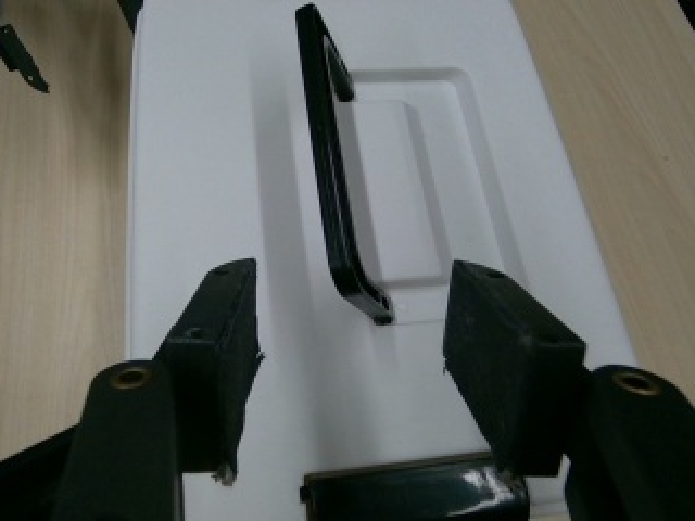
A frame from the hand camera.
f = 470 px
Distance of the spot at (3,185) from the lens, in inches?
12.1
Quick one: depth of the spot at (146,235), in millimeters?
163
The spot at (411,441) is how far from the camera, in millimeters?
153
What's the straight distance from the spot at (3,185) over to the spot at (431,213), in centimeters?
29.9
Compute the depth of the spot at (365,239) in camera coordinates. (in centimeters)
17.8
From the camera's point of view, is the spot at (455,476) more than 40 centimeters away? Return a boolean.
false
